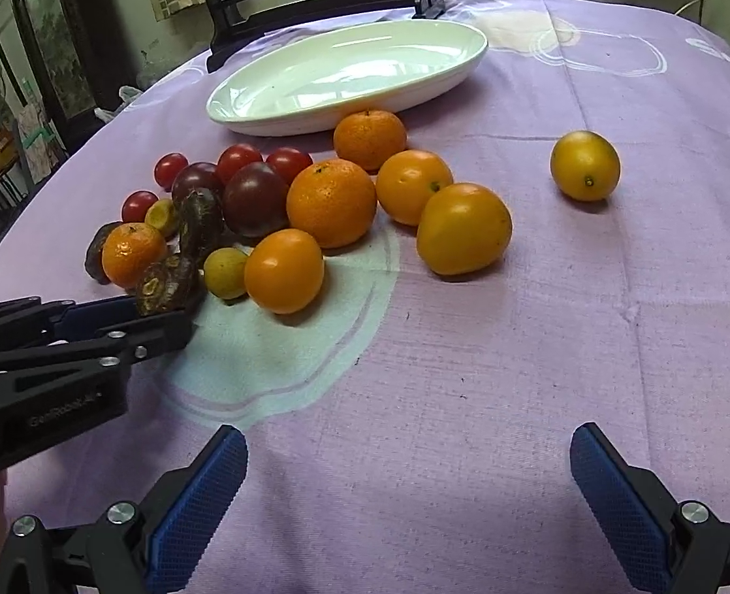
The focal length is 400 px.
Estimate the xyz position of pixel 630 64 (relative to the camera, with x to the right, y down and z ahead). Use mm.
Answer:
(248, -232, 278)

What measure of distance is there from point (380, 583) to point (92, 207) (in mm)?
398

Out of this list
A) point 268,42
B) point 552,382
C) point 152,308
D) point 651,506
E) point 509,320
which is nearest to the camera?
point 651,506

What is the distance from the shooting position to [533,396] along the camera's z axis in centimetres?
12.9

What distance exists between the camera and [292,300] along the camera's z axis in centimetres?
16.5

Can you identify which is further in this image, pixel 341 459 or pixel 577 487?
pixel 341 459

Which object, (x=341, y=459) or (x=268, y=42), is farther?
(x=268, y=42)

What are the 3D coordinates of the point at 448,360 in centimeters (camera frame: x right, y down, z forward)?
(3.1, 2.4, 14.7)

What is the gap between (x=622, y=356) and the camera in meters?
0.128

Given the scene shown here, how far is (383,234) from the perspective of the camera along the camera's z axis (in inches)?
7.88

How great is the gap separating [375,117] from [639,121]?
191 millimetres

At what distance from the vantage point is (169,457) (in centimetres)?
14.7

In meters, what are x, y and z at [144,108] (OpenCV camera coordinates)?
(-0.331, -0.277, 0.481)

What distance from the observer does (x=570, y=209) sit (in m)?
0.184

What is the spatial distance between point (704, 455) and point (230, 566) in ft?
0.567

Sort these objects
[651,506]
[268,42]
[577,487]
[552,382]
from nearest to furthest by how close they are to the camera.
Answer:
[651,506]
[577,487]
[552,382]
[268,42]

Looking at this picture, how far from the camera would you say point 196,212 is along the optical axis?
7.87 inches

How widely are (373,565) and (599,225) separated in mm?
179

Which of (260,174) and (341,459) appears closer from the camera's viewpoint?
(341,459)

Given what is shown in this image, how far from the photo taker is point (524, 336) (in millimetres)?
145

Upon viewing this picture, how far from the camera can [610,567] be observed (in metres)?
0.085

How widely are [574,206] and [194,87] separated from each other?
517mm

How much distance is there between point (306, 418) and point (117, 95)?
1.762 meters
